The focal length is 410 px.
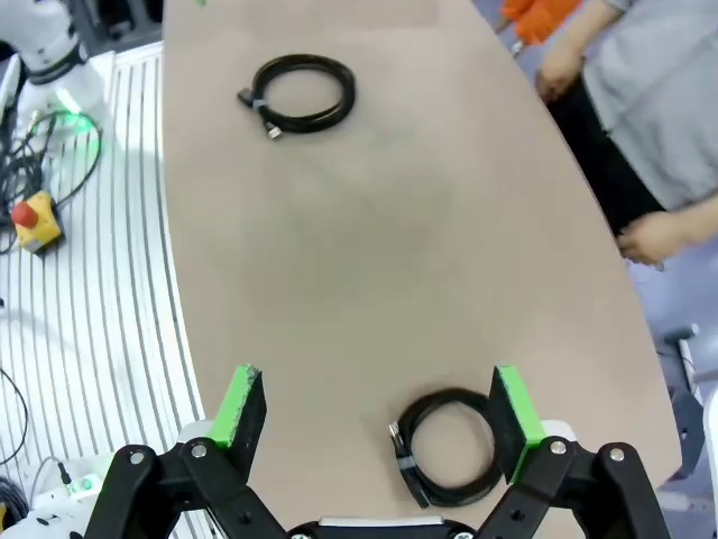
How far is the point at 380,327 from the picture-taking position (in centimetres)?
44.4

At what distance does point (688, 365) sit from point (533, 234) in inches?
64.37

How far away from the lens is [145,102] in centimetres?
67.0

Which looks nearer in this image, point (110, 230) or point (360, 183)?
point (360, 183)

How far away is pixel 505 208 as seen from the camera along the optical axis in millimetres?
515

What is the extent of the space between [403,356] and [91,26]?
2.081 metres

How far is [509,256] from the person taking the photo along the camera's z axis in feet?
1.619

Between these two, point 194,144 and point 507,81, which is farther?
point 507,81

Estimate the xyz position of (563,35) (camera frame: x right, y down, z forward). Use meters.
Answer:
(0.410, -0.499, 0.630)

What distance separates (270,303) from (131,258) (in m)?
0.309

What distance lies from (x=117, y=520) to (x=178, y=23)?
29.56 inches

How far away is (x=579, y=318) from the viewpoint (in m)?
0.481

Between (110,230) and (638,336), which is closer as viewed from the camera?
(638,336)

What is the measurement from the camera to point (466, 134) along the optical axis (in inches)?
21.47

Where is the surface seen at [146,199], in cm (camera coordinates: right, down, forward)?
(-36.1, -14.3, 61.1)

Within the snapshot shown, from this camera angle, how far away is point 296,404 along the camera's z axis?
0.408 meters

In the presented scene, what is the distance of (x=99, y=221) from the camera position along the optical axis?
23.14 inches

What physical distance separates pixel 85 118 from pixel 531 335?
861mm

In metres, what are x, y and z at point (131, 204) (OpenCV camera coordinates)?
(-0.387, -0.134, 0.605)

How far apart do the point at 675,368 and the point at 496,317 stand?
1.653m

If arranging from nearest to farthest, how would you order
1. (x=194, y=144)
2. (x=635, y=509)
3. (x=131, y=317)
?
(x=635, y=509) < (x=194, y=144) < (x=131, y=317)

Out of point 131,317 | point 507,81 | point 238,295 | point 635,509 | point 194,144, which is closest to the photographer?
point 635,509

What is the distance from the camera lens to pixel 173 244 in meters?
0.441
